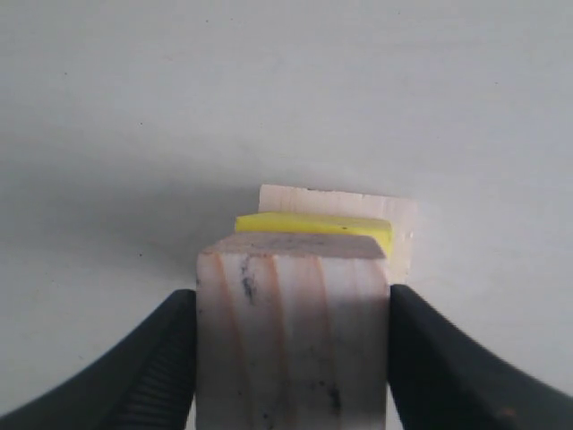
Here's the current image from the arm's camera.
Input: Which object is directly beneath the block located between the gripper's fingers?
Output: A yellow block.
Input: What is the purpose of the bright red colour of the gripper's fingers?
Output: The gripper's fingers are black, not bright red.
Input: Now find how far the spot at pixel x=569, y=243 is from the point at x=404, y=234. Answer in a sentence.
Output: The estimated distance from the spot at pixel x=569, y=243 to the point at x=404, y=234 is 129 mm.
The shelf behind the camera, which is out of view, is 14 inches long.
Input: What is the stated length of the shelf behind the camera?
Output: The shelf behind the camera is stated to be 14 inches long.
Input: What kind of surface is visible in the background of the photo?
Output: The background is a plain, pale grey or white surface.
